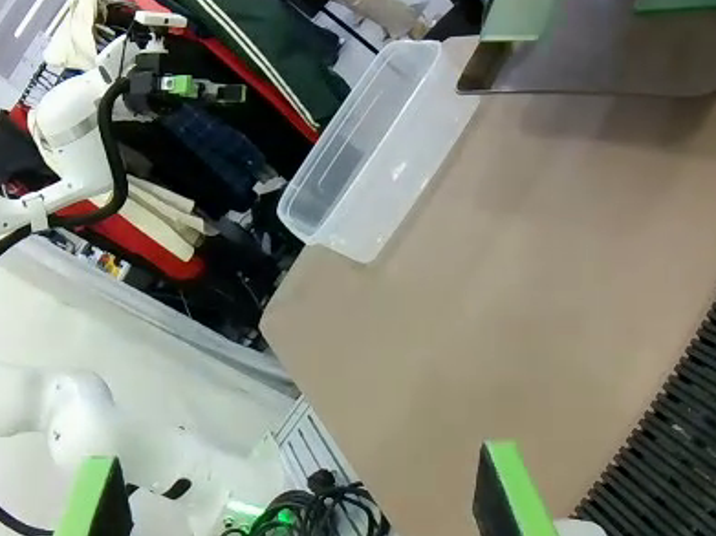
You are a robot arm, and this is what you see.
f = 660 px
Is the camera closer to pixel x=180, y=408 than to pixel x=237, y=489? No
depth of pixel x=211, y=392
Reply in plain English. Around 2.08 metres.
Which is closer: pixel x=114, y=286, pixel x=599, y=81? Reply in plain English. Pixel x=599, y=81.
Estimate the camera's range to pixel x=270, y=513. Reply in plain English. That's 0.96 metres.
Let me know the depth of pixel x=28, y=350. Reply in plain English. It's 1.82 metres away.
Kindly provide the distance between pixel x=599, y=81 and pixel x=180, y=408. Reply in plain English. About 1.78 metres apart.
